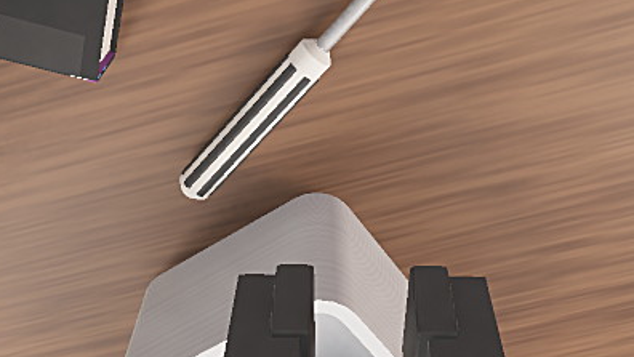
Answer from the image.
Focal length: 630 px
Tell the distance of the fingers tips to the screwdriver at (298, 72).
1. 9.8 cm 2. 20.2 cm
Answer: 1
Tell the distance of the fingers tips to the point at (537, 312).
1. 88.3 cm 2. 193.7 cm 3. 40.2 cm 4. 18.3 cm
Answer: 4
